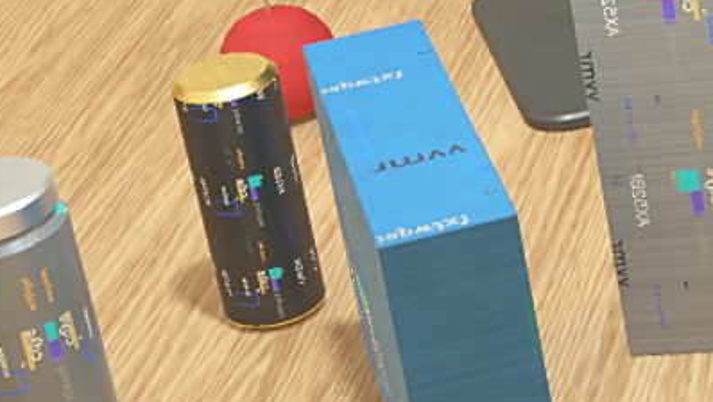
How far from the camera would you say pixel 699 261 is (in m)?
1.22

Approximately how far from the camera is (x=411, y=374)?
1.06 meters

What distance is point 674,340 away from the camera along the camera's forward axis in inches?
49.08

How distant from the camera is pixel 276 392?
129.2 cm

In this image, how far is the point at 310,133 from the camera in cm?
155.6

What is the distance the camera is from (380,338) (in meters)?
1.16

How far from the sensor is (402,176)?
42.79 inches

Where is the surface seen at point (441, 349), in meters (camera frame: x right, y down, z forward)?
(0.034, 0.059, 1.057)

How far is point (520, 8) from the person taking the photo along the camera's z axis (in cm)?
164.1

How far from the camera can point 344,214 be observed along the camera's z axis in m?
1.21
